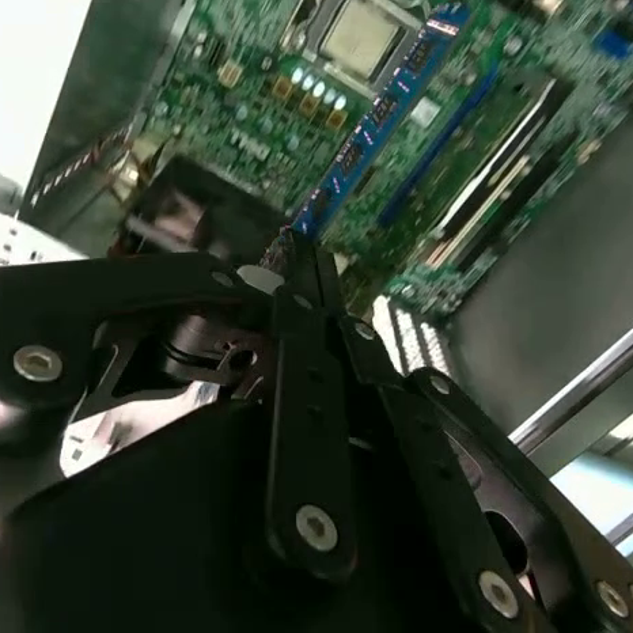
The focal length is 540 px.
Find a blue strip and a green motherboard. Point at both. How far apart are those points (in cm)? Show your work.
Blue strip: at (482, 88), depth ~ 30.0 cm
Green motherboard: at (280, 63), depth ~ 31.0 cm
Gap across the image ~ 11.5 cm
Depth gap = 31.0 - 30.0 = 1.0 cm
Distance = sqrt(gap across the image**2 + depth gap**2) = sqrt(11.5**2 + 1.0**2) = 11.5 cm
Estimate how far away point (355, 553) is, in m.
0.066
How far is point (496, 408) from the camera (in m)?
0.275
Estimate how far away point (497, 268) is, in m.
0.357
